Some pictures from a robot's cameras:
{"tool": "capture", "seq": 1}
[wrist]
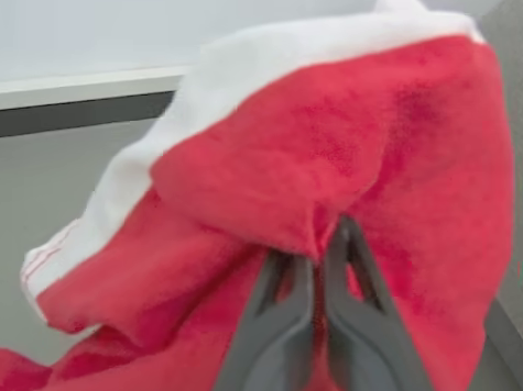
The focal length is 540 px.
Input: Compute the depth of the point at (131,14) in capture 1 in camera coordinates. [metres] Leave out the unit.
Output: 0.556
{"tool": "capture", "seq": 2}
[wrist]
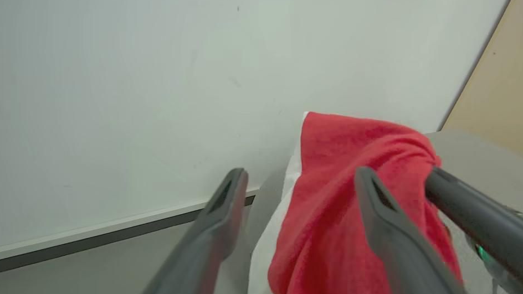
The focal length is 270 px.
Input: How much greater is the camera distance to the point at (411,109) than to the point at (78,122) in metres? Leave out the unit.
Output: 0.673
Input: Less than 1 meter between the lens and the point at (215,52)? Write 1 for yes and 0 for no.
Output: 1
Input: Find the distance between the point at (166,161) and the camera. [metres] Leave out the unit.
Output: 0.696
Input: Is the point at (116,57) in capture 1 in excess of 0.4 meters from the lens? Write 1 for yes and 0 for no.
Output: 1
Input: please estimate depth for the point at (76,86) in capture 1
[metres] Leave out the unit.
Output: 0.586
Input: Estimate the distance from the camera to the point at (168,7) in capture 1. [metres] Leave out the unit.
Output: 0.562
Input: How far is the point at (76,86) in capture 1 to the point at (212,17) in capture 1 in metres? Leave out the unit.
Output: 0.162
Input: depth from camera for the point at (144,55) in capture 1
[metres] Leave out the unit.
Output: 0.601
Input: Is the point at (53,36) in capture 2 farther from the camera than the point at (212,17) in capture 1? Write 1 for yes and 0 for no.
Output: 0
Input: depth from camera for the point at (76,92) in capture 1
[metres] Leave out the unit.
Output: 0.592
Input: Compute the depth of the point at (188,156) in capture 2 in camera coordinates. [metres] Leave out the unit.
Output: 0.723
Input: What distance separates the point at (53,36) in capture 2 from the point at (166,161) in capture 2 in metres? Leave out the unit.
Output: 0.326
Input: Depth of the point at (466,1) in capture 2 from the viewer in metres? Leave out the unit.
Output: 1.029
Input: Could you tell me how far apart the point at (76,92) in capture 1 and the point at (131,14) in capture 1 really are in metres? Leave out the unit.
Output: 0.105
